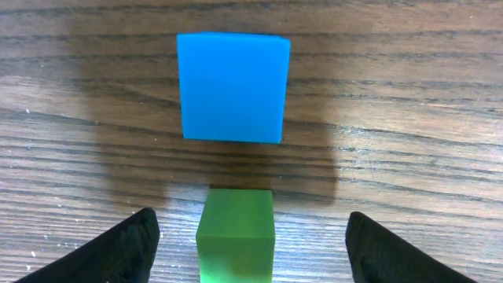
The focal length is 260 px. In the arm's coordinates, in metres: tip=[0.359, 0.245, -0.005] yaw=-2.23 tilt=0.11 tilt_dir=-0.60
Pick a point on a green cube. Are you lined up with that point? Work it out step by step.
Green cube: at (235, 234)
Going straight down, the gripper lands at: (251, 223)
Error right in the picture ~ -0.006 m
Error up in the picture ~ 0.007 m, after correcting for the viewing angle (in raw pixels, the point is below the landing spot)
Picture right, in the arm's axes = (cos(yaw), sin(yaw)) = (cos(-2.23), sin(-2.23)) = (-0.612, -0.790)
Picture up, in the arm's axes = (-sin(yaw), cos(yaw)) = (0.790, -0.612)
Move = error right * picture right + error up * picture up = -0.006 * (-0.612, -0.790) + 0.007 * (0.790, -0.612) = (0.009, 0.000) m
New position = tip + move = (0.359, 0.245) + (0.009, 0.000) = (0.368, 0.245) m
Distance to move = sqrt(0.009**2 + 0.000**2) = 0.009 m
Lined up (within 0.02 m)? 0.009 < 0.02, so yes
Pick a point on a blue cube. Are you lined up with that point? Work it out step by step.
Blue cube: at (233, 86)
Going straight down, the gripper lands at: (251, 223)
Error right in the picture ~ -0.005 m
Error up in the picture ~ 0.056 m
Picture right, in the arm's axes = (cos(yaw), sin(yaw)) = (cos(-2.23), sin(-2.23)) = (-0.612, -0.790)
Picture up, in the arm's axes = (-sin(yaw), cos(yaw)) = (0.790, -0.612)
Move = error right * picture right + error up * picture up = -0.005 * (-0.612, -0.790) + 0.056 * (0.790, -0.612) = (0.047, -0.030) m
New position = tip + move = (0.359, 0.245) + (0.047, -0.030) = (0.406, 0.215) m
Distance to move = sqrt(0.047**2 + (-0.030)**2) = 0.056 m
Lined up (within 0.02 m)? 0.056 >= 0.02, so no
